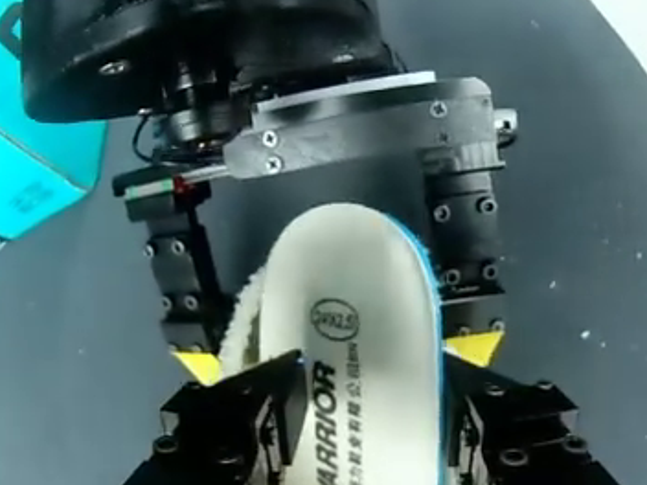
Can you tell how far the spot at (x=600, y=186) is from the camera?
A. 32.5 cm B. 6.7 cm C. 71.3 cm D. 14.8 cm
D
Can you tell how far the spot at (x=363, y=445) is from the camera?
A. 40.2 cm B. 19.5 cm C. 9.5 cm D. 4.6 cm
C
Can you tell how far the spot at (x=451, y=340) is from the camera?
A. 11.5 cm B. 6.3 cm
A
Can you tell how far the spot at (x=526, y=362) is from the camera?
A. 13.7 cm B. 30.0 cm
A
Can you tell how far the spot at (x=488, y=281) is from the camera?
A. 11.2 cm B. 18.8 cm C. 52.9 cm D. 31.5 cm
A
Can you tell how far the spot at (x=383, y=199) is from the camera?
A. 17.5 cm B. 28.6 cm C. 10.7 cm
A
